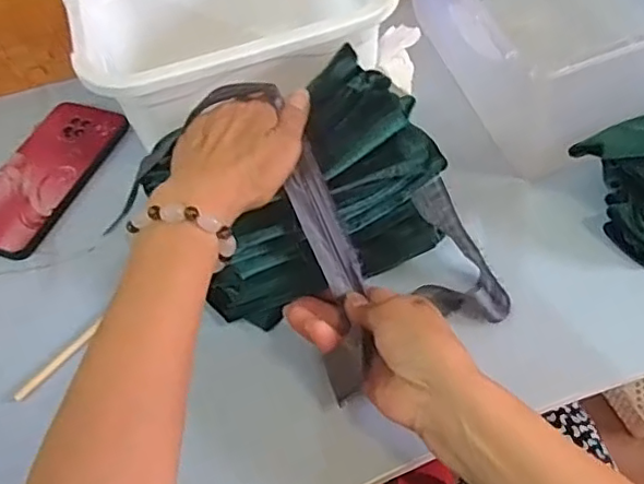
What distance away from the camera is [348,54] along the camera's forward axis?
461 millimetres

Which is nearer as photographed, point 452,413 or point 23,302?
point 452,413

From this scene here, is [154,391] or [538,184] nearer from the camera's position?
[154,391]

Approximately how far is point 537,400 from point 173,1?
462mm

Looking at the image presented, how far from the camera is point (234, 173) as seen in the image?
377 mm

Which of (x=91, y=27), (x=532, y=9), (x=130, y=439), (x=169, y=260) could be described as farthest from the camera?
(x=532, y=9)

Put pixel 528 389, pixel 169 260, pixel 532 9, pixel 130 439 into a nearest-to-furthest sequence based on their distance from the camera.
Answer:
1. pixel 130 439
2. pixel 169 260
3. pixel 528 389
4. pixel 532 9

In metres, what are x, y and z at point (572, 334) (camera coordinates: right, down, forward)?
(0.181, 0.067, 0.442)

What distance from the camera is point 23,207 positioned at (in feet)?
1.73

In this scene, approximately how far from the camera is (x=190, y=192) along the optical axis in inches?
14.11

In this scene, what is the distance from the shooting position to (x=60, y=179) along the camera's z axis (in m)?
0.54

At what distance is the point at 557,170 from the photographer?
49.1 cm

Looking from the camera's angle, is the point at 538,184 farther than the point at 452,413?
Yes

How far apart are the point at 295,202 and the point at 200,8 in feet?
0.88

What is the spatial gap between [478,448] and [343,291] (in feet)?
0.48

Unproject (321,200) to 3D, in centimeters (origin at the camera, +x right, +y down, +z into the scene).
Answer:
(0.0, -2.9, 43.0)

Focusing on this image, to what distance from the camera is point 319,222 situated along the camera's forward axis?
1.418 ft

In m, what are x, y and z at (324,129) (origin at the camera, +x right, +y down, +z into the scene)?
(0.003, -0.079, 0.433)

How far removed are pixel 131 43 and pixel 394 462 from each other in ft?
1.40

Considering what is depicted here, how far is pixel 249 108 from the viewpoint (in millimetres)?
418

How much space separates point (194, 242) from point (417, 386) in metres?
0.15

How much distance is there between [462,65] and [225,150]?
288 mm

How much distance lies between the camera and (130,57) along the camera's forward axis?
57.4 centimetres
